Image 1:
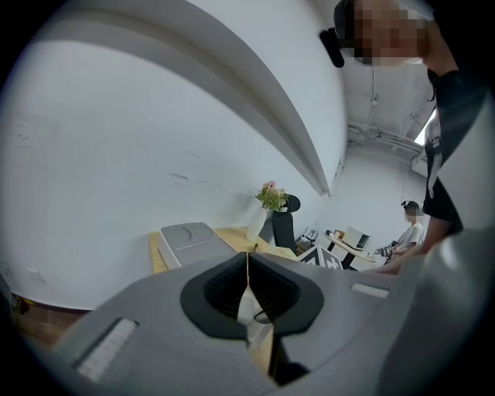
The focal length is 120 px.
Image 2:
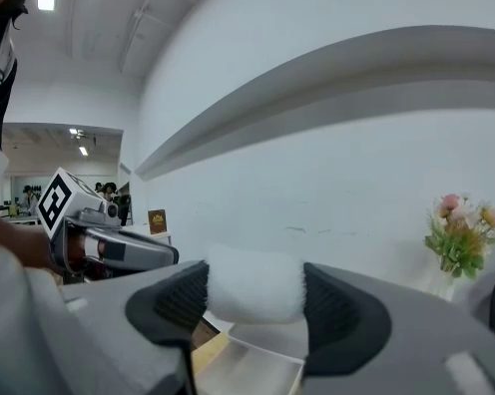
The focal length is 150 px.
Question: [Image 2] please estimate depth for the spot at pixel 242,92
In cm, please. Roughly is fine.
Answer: around 49 cm

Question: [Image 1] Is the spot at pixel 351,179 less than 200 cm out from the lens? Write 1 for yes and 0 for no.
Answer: 0

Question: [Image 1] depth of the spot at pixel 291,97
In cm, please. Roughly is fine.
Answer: around 45 cm

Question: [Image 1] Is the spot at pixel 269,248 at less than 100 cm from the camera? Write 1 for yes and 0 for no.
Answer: 1

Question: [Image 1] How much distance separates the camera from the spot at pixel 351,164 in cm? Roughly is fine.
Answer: around 282 cm

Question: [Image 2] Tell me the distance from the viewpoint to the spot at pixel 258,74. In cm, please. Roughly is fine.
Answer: around 40 cm

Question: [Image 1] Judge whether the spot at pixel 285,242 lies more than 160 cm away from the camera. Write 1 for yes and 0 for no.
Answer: 0

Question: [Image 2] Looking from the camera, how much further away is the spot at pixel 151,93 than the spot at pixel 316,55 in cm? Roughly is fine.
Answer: around 102 cm

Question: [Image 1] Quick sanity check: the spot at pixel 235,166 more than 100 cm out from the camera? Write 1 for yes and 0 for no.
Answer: 0

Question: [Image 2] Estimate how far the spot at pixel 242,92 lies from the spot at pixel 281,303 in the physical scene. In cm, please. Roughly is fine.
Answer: around 61 cm

